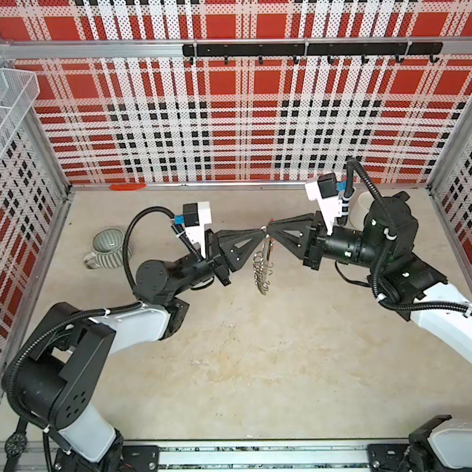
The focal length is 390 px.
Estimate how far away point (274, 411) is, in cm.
82.2
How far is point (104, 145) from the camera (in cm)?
118.1
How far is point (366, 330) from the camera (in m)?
0.93
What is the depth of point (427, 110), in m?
1.08
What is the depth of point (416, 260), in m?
0.60
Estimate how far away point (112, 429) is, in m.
0.65
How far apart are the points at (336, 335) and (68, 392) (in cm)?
64.8
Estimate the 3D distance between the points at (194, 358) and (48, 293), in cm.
42.5
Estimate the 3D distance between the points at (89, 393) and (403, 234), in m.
0.47
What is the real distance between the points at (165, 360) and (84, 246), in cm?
41.9
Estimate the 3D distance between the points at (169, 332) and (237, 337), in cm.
26.7
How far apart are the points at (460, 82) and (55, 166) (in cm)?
116.0
